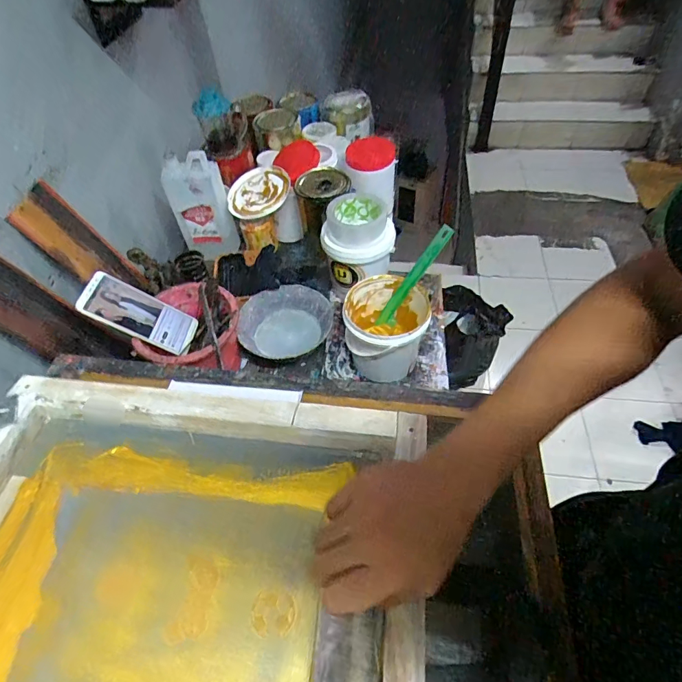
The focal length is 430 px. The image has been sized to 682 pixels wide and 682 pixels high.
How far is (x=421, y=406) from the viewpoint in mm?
502

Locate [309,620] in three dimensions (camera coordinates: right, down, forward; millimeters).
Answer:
(-27, 238, 370)

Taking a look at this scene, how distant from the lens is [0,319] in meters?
0.553

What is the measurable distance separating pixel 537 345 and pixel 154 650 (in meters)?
0.409

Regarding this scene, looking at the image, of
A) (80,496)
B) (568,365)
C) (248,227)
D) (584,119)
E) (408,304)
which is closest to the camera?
(568,365)

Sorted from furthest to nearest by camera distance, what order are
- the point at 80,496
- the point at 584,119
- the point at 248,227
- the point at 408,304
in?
the point at 584,119 > the point at 248,227 > the point at 408,304 > the point at 80,496

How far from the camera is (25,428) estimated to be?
469mm

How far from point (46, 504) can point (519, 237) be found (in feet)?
6.961

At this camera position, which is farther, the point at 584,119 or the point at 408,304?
the point at 584,119

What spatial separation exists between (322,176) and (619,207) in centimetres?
190.1

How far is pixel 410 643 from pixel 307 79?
3.620ft

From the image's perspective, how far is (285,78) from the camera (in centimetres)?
106.5

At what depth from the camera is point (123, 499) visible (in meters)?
0.438

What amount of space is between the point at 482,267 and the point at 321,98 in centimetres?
133.3

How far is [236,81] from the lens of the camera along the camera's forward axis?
1.213 metres

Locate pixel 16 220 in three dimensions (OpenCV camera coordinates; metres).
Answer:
(-0.448, -0.167, 0.598)

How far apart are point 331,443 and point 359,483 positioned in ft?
0.449

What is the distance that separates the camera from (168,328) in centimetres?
64.9

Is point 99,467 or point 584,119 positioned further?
point 584,119

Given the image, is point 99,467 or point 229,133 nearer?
point 99,467

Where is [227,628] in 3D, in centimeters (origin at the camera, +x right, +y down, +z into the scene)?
(-9.7, 24.6, 37.1)

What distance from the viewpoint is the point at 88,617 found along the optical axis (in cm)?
37.5

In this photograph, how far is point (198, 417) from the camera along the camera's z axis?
45.8cm
